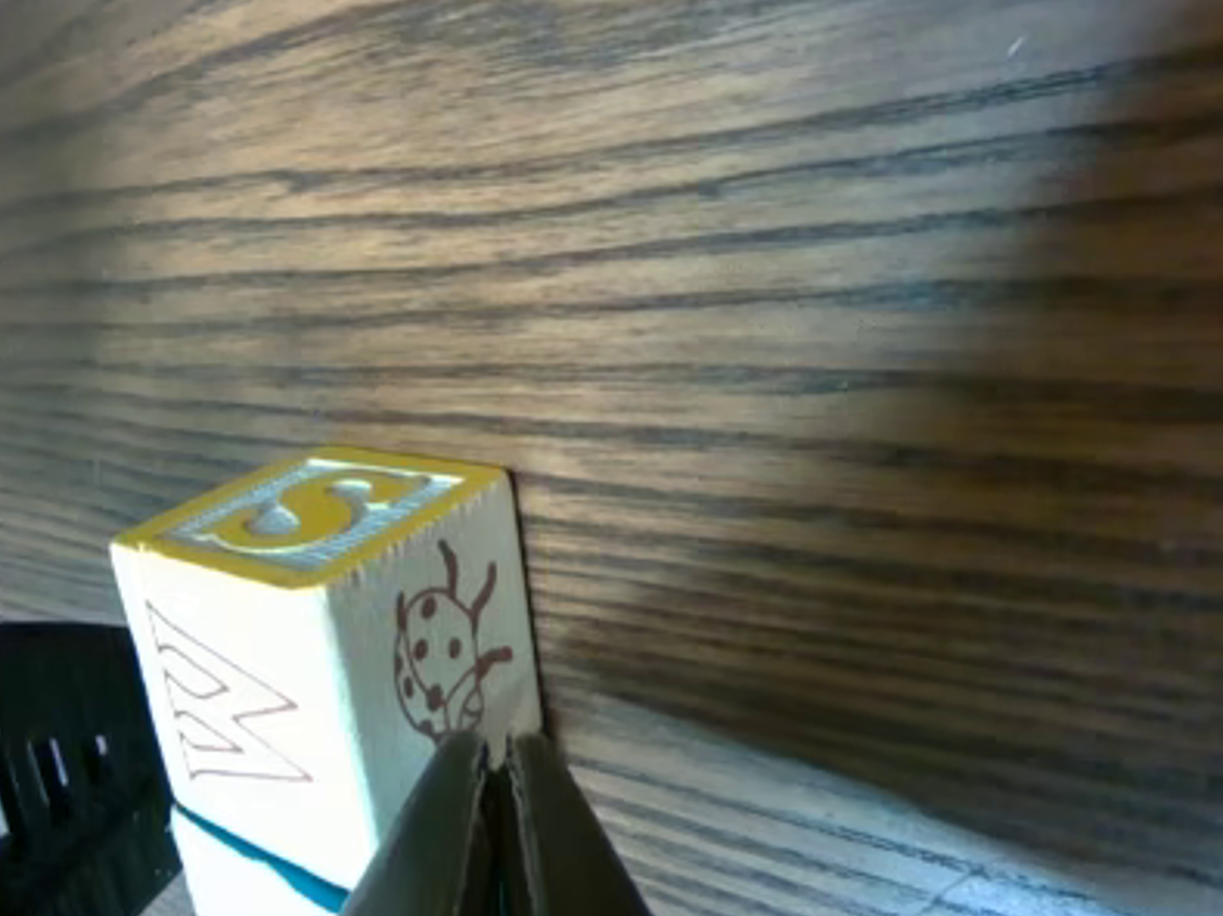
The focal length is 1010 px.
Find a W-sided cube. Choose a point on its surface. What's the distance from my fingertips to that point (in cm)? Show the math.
Where the fingertips would meet: pixel (489, 787), depth ≈ 9.5 cm
W-sided cube: pixel (324, 588), depth ≈ 8.4 cm
Ahead = object depth - fingertip depth = 8.4 - 9.5 = -1.1 cm
Right of the fingertips ≈ -1.4 cm
Down from the fingertips ≈ -2.1 cm
Total distance = √(ahead² + right² + down²) = √((-1.1)² + (-1.4)² + (-2.1)²) = 2.8 cm
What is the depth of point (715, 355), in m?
0.086
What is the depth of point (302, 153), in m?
0.108
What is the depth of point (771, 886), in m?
0.099
